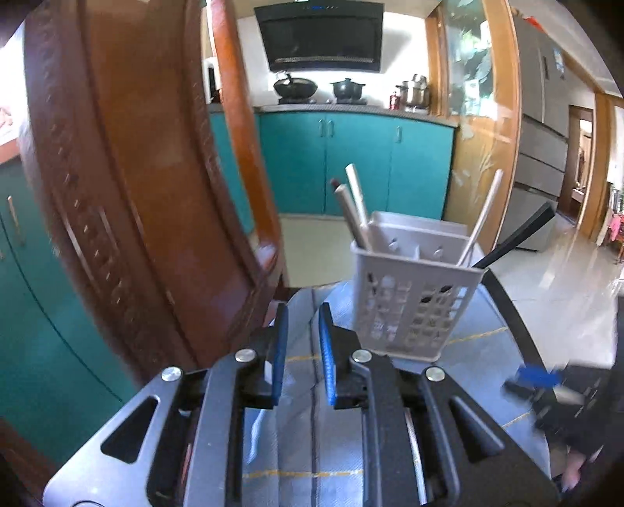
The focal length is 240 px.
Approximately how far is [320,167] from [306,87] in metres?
0.59

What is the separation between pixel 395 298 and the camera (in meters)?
0.23

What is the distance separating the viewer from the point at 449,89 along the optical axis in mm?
1186

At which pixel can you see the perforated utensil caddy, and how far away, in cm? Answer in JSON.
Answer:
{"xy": [413, 295], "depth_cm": 22.4}

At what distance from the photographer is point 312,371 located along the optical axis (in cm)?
26.2

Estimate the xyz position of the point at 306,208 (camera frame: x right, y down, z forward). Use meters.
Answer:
(0.037, -0.296, 1.650)

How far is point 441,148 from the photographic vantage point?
1.25 meters

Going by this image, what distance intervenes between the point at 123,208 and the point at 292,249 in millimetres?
1244

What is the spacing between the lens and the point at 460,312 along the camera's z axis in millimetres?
214

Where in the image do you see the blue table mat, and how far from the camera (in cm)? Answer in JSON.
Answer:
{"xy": [480, 339], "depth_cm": 27.1}

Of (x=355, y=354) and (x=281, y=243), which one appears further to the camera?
(x=281, y=243)

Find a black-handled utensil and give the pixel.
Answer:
[518,238]

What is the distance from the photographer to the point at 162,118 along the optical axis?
0.13 m

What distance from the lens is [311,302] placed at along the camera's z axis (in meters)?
0.37

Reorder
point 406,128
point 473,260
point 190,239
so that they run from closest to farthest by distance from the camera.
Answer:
point 190,239 < point 473,260 < point 406,128

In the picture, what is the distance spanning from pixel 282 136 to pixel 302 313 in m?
1.35

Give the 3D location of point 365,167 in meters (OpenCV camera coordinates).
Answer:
(0.406, -0.536, 1.424)

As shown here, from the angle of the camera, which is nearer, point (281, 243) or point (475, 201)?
point (281, 243)

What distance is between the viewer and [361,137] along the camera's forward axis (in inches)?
52.37

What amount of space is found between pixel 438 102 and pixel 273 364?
2.12 meters
